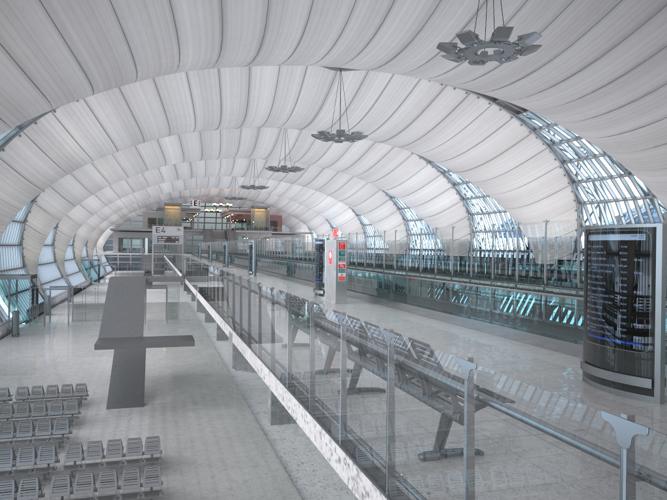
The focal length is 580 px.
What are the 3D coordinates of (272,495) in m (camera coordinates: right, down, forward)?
(-1.61, 6.48, 15.27)

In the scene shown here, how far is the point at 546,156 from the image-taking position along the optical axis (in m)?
48.9

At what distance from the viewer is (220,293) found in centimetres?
1314

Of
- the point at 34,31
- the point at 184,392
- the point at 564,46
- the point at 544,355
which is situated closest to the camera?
the point at 544,355

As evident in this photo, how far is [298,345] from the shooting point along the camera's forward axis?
19.7 ft

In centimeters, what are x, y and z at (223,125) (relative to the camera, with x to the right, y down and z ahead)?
(-894, -1011, 4704)

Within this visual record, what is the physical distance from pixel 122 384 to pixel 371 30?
2002 centimetres

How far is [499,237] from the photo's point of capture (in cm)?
1344

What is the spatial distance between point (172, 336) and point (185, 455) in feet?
20.3

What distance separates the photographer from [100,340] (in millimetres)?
22230

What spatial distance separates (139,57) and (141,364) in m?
13.9

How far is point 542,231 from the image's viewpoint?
1195cm

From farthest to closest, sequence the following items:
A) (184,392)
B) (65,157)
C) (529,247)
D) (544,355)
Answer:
(65,157) > (184,392) > (529,247) > (544,355)

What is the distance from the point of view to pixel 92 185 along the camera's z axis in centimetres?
5914

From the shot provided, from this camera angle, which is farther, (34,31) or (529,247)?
(34,31)

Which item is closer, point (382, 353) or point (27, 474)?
point (382, 353)

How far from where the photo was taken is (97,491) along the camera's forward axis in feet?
46.8

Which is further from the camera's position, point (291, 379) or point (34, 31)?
point (34, 31)

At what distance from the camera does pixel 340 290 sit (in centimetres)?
1633

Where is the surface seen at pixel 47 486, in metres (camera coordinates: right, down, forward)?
(-7.75, 6.41, 15.64)

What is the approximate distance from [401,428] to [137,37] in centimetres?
2486

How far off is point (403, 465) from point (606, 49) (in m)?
31.6

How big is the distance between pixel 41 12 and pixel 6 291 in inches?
1204
